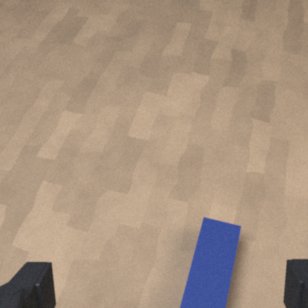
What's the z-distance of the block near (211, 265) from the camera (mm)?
The block near (211, 265) sits about 286 mm away.
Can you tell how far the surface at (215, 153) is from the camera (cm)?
38.3 cm.
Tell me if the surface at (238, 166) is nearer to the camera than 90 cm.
Yes
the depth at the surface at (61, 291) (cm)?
The camera is 31.1 cm from the surface at (61, 291).
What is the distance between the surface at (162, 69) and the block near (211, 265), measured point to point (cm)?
Somewhere around 26.6 cm.
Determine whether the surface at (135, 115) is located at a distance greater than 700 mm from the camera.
No
